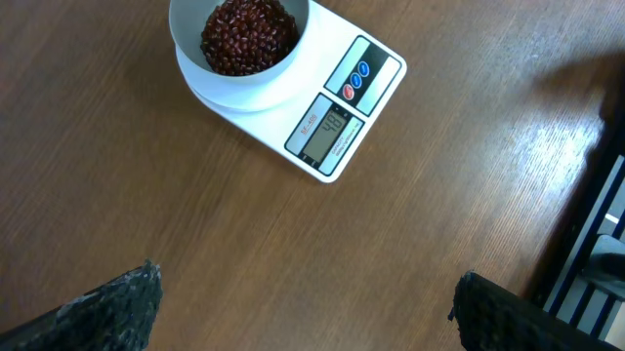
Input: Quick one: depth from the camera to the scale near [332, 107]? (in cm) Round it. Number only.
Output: 32
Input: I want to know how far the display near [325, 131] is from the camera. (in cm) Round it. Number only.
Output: 32
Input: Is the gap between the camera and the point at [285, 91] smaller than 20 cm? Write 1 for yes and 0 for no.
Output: 0
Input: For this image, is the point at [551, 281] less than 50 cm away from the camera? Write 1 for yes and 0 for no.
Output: 1
